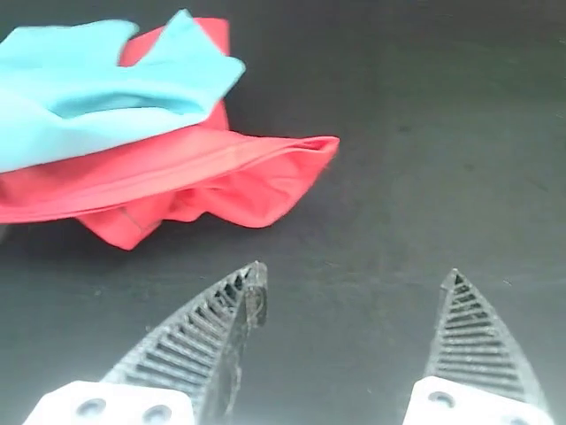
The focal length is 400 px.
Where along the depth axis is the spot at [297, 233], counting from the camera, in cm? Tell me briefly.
Around 29.2 centimetres.
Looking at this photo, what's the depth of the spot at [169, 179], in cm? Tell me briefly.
24.6 centimetres from the camera.
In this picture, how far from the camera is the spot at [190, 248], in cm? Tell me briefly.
About 29.4 centimetres from the camera.
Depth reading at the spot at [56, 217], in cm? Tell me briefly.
Maybe 24.6 centimetres.
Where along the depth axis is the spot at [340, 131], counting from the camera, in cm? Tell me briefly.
Somewhere near 31.2 centimetres.
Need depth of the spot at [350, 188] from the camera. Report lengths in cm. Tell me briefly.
30.0 centimetres.
